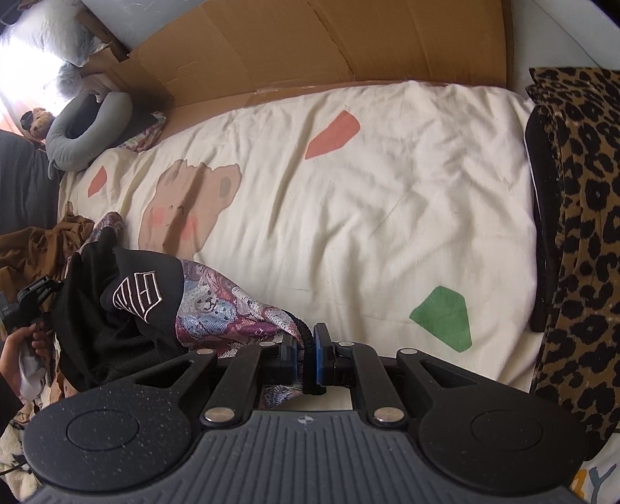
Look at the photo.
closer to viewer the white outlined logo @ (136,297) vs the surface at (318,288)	the white outlined logo @ (136,297)
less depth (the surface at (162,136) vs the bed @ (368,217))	the bed @ (368,217)
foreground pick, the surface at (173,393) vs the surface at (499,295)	the surface at (173,393)
